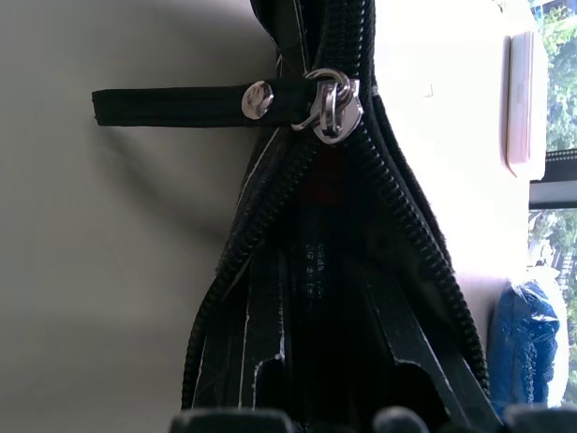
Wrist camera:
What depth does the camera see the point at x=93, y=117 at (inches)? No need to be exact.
~4 in

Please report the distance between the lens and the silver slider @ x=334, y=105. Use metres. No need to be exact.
~0.07 m

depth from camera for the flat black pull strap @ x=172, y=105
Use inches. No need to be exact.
~3 in

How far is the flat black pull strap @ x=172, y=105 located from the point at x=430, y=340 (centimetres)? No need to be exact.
~7 cm

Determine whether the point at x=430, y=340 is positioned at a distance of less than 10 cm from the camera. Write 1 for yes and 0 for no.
1

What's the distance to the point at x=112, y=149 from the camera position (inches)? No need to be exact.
~4 in

